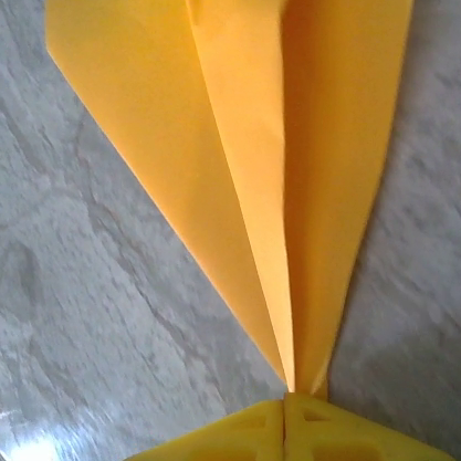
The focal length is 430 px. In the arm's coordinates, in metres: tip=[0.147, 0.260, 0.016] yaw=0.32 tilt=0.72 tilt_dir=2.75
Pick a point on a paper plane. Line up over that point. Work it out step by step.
Paper plane: pixel (268, 178)
Spot straight below the gripper: (292, 414)
Error right in the image ≈ 0.000 m
Error up in the image ≈ 0.051 m
Image right, in the arm's axes = (cos(yaw), sin(yaw)) = (cos(0.32), sin(0.32)) = (0.949, 0.315)
Image up, in the arm's axes = (-sin(yaw), cos(yaw)) = (-0.315, 0.949)
Move = error right × image right + error up × image up = 0.000 × (0.949, 0.315) + 0.051 × (-0.315, 0.949) = (-0.016, 0.048) m
Goal = tip + move = (0.147, 0.260) + (-0.016, 0.048) = (0.131, 0.308) m
Length of the move = √((-0.016)² + 0.048²) = 0.051 m
Lined up before the move (within 0.02 m)? 0.051 ≥ 0.02, so no
